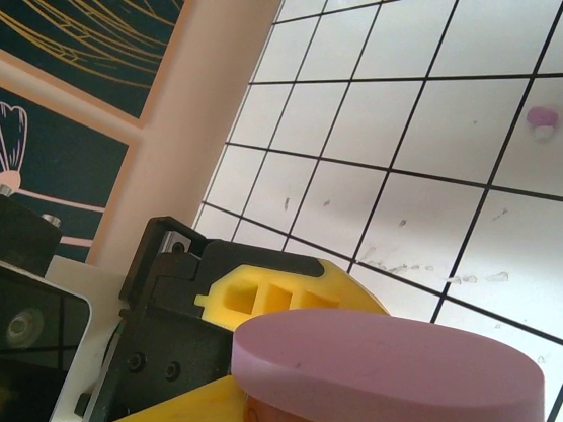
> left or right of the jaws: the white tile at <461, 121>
right
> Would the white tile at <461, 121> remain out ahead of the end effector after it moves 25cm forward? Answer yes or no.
yes
